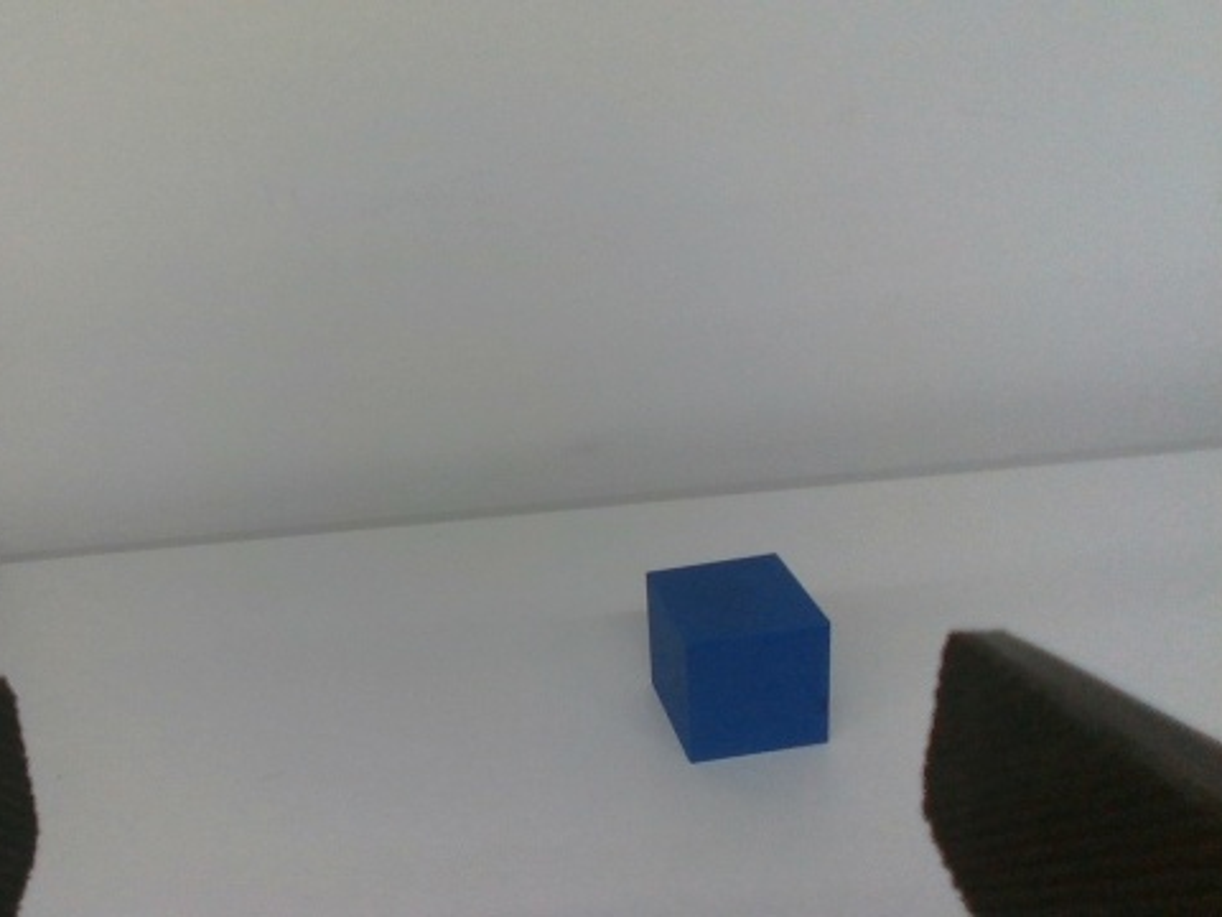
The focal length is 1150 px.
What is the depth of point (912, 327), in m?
0.591
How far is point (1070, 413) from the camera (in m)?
0.610
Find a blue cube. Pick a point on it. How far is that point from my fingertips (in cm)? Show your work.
Where the fingertips would meet: at (479, 741), depth ≈ 11.9 cm
Blue cube: at (739, 622), depth ≈ 39.5 cm
Forward = object depth - fingertip depth = 39.5 - 11.9 = 27.6 cm
Right of the fingertips ≈ 9.8 cm
Down from the fingertips ≈ 2.6 cm
Total distance = √(forward² + right² + down²) = √(27.6² + 9.8² + 2.6²) = 29.4 cm
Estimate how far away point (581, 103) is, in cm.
54.6
